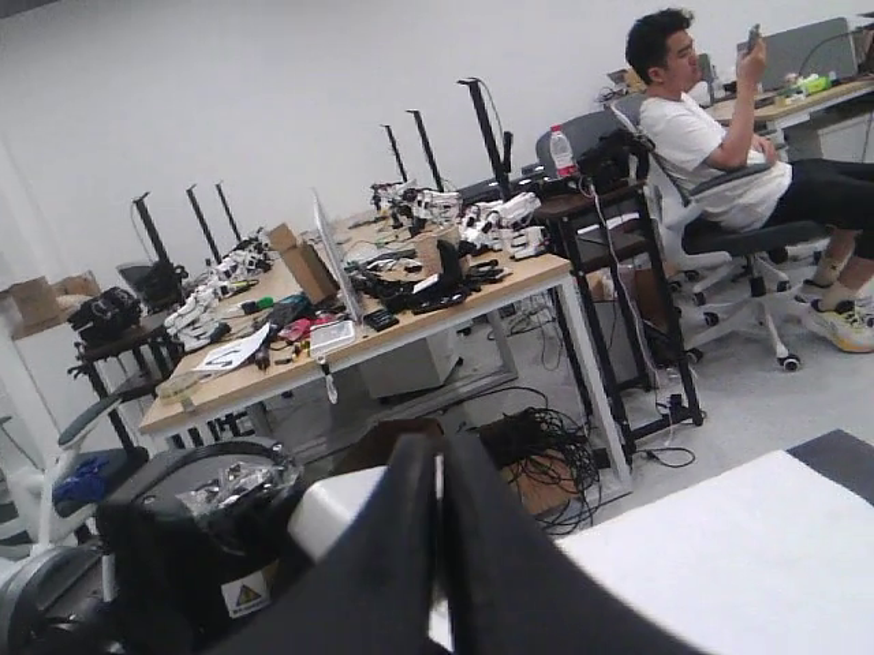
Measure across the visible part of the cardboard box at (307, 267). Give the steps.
Physical span ≈ 19.3 cm
Opposite edges: (294, 247), (327, 297)
Span in the image = √((327 - 294)² + (297 - 247)²) = 60 px
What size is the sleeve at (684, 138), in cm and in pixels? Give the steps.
Physical span ≈ 19.2 cm
Opposite edges: (658, 123), (709, 154)
Span in the image = √((709 - 658)² + (154 - 123)²) = 60 px
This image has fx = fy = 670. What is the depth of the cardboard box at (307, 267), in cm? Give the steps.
Depth = focal length × physical span / span in the image = 670 × 19.3 / 60 = 215.5 cm
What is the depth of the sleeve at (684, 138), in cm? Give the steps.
Depth = focal length × physical span / span in the image = 670 × 19.2 / 60 = 214.4 cm
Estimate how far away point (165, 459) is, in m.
0.285
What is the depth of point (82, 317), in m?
2.465
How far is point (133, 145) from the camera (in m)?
4.187
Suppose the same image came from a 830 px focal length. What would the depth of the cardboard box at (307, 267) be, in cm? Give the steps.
Depth = focal length × physical span / span in the image = 830 × 19.3 / 60 = 267.0 cm
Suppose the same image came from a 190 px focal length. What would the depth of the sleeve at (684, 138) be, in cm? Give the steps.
Depth = focal length × physical span / span in the image = 190 × 19.2 / 60 = 60.8 cm
